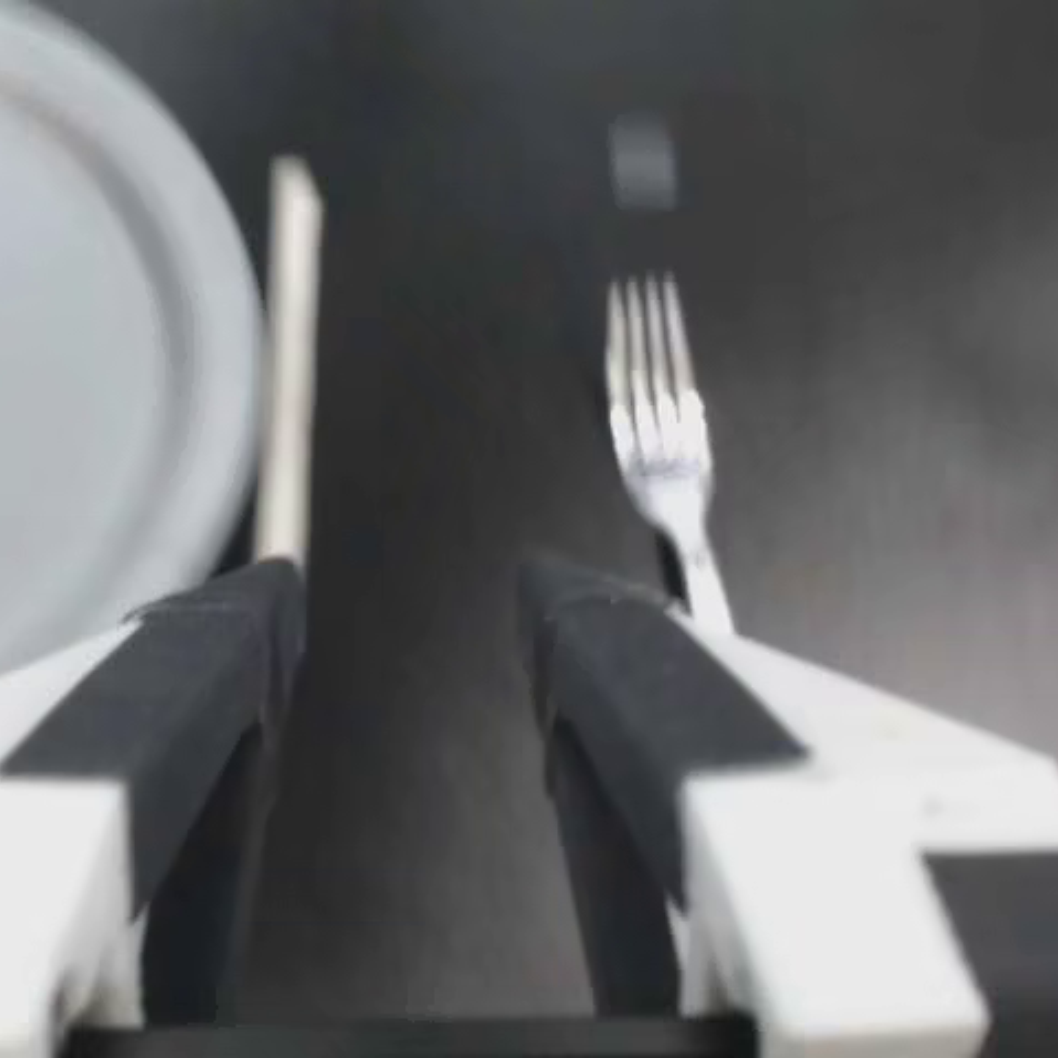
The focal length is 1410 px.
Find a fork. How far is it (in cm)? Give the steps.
Position in the image: (653, 397)
Endpoints: (619, 465), (710, 448)
Span in the image = √((710 - 619)² + (465 - 448)²) = 93 px
Physical span ≈ 2.7 cm
Distance = focal length · physical span / span in the image = 1410 · 2.7 / 93 = 40.9 cm
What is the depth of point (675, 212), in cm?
41.5
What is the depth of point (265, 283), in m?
0.41
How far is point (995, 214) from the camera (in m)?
0.42
